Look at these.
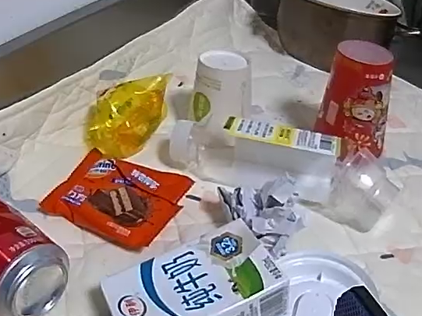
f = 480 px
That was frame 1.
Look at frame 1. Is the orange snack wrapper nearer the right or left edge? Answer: Left
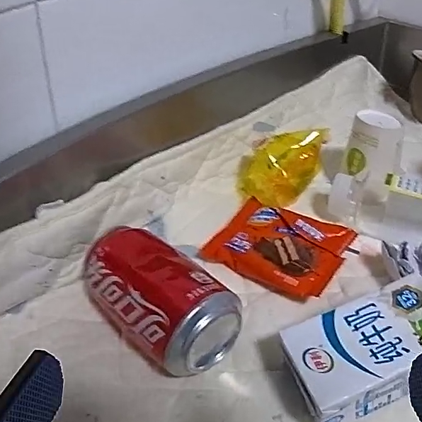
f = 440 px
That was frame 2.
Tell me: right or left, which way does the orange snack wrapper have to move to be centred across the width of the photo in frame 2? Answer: Left
